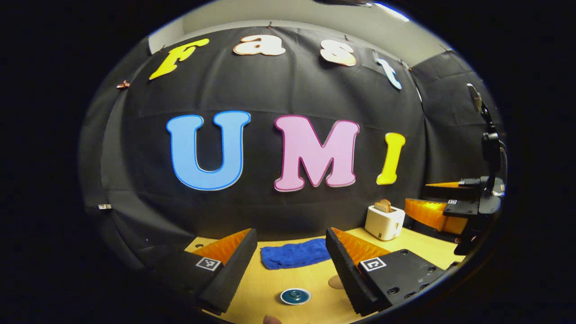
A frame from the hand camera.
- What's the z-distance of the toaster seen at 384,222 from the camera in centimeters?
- 51.0 cm
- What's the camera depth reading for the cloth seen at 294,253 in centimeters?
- 50.4 cm
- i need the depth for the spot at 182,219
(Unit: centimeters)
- 49.1 cm
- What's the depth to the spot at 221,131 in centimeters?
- 45.2 cm
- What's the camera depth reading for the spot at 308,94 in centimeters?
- 51.3 cm
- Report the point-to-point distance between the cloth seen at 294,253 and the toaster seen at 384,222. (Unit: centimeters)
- 43.5 cm
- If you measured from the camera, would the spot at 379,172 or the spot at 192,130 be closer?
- the spot at 192,130
